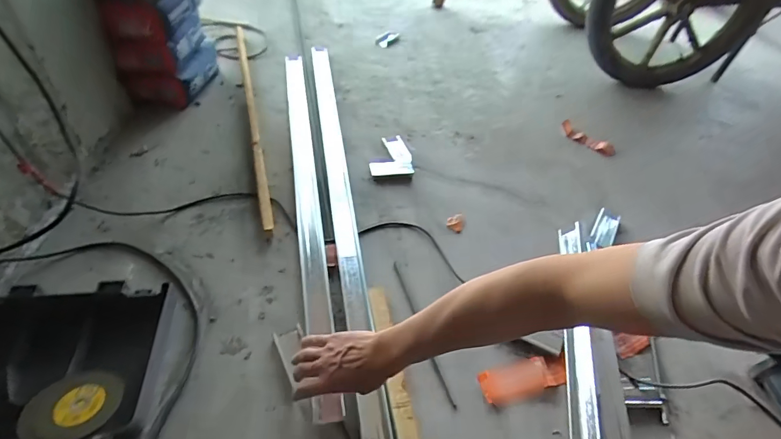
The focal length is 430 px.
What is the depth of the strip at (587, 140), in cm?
131.1
